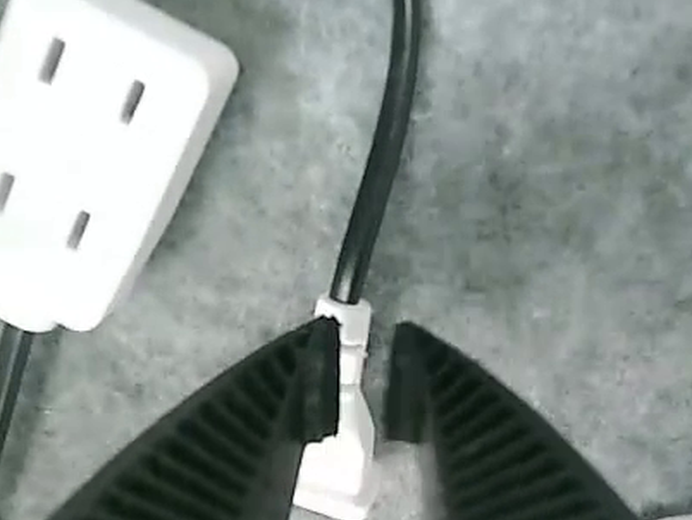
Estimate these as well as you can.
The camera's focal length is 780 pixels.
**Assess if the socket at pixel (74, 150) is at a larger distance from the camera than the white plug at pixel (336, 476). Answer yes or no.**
No.

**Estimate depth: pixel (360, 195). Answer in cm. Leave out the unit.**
13.8

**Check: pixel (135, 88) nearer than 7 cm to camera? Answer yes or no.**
No.

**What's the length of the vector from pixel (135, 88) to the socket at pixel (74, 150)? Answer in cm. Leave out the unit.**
1.4

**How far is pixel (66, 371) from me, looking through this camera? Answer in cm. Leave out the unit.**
16.0

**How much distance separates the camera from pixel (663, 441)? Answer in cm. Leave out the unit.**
15.7

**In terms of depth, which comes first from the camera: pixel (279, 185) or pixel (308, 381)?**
pixel (308, 381)

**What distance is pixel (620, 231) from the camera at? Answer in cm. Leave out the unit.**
14.1

